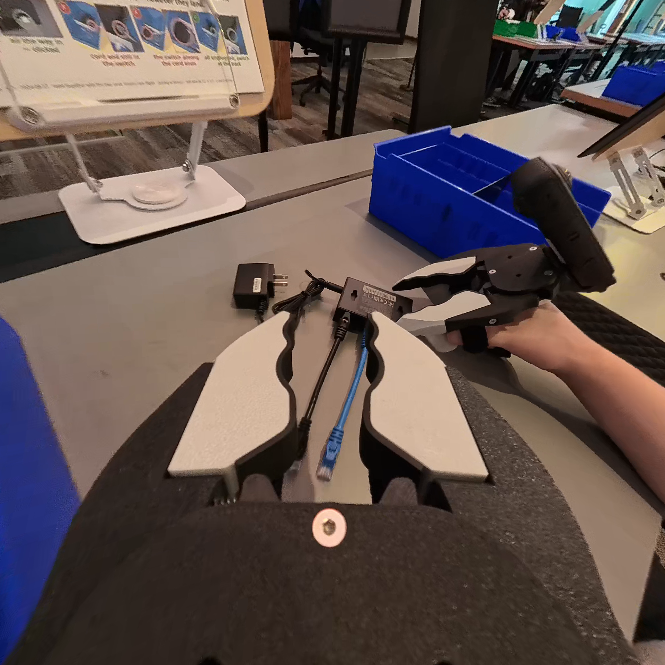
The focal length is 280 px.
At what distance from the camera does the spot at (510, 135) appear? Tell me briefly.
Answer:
About 96.1 centimetres.
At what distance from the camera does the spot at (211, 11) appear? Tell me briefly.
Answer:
About 29.5 centimetres.
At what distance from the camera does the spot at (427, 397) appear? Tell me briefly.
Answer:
About 8.2 centimetres.
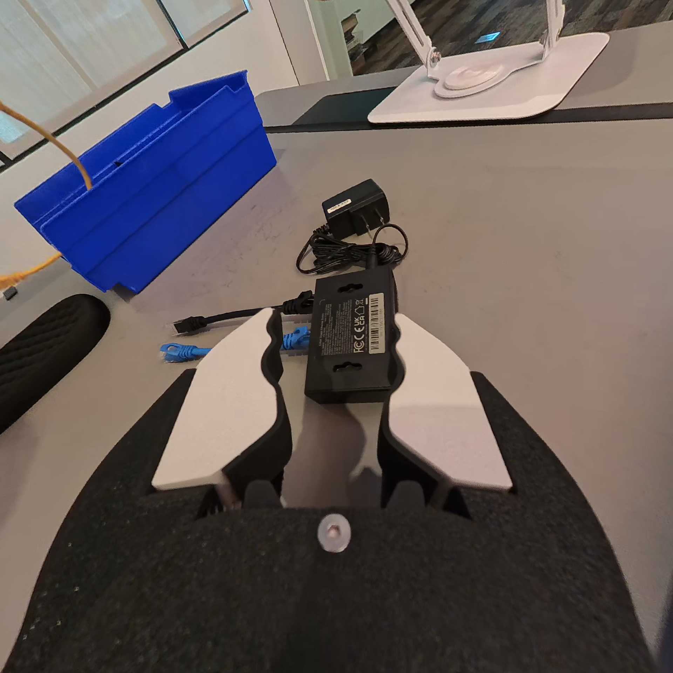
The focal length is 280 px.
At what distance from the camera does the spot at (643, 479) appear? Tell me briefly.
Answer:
About 11.4 centimetres.
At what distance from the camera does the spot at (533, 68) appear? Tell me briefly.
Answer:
About 30.8 centimetres.
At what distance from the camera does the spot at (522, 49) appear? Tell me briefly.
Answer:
About 33.6 centimetres.
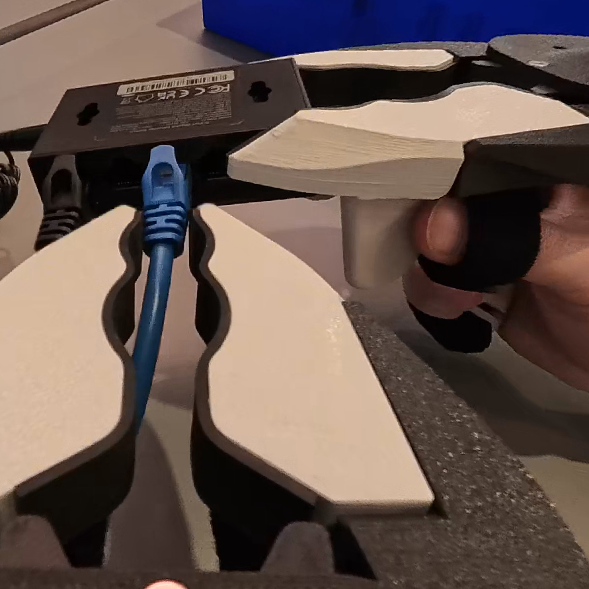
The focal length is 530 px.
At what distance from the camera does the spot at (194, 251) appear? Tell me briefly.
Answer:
About 11.7 centimetres.
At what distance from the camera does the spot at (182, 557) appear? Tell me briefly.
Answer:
About 18.8 centimetres.
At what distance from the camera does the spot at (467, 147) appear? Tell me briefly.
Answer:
About 13.8 centimetres.
